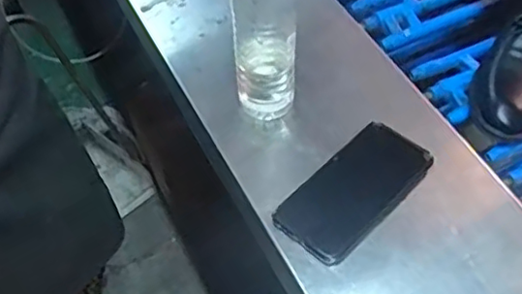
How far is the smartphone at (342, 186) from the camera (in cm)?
59.8
